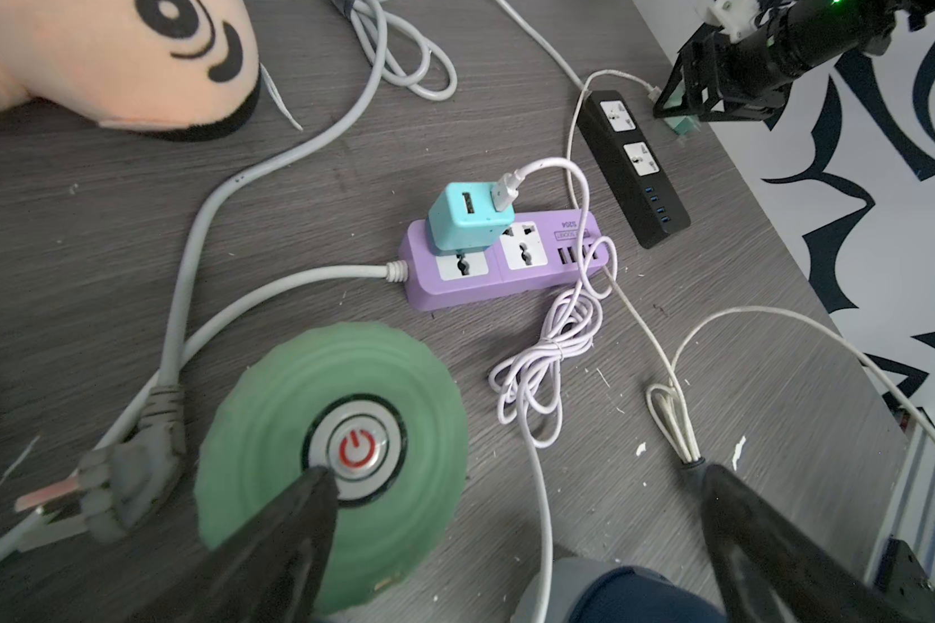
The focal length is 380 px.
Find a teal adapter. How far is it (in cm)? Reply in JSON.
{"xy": [467, 215], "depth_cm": 20.5}
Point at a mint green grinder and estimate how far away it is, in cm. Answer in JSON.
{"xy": [288, 395], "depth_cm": 10.8}
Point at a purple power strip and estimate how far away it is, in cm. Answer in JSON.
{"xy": [486, 284], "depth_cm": 24.7}
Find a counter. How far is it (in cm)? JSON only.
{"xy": [105, 244], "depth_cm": 18.9}
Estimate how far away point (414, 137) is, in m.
0.302
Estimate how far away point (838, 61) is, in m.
0.466
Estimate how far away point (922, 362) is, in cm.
48.4
